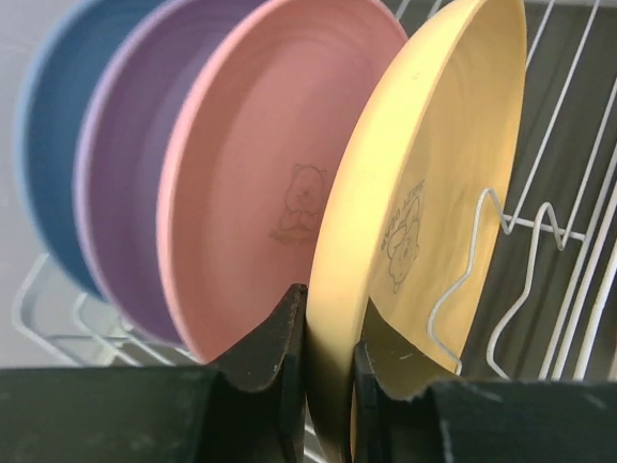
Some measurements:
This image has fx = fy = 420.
Prompt: Does point x=587, y=252 appear deeper in the image than point x=125, y=8? True or false?
Response: True.

Prompt: Give me the difference in range between point x=111, y=99 and point x=310, y=301, the first being farther. No need to be exact.
Response: 7 cm, approximately.

Prompt: Measure how far point x=310, y=301 and point x=458, y=126 are from each other. No need to be exact.
Response: Estimated: 14 cm.

Prompt: Does the camera see point x=122, y=6 from a shorter distance than point x=178, y=252? True or false?
Response: False.

